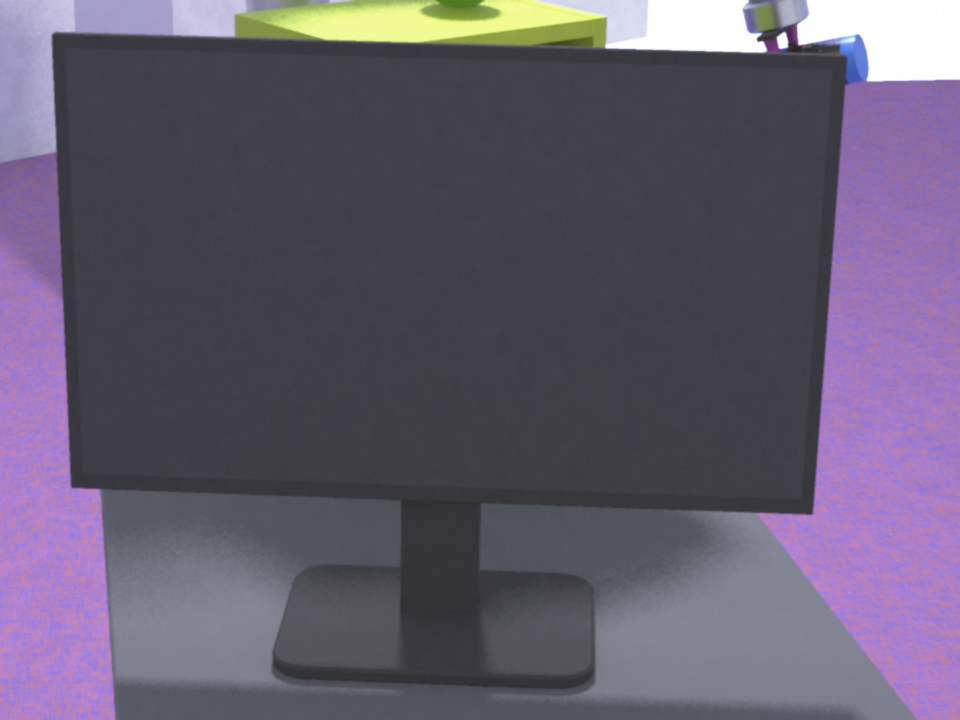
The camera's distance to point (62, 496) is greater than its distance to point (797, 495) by 2.10 m.
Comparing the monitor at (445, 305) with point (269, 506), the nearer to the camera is the monitor at (445, 305).
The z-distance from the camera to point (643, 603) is 1.61 m.
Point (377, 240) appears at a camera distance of 1.47 m.
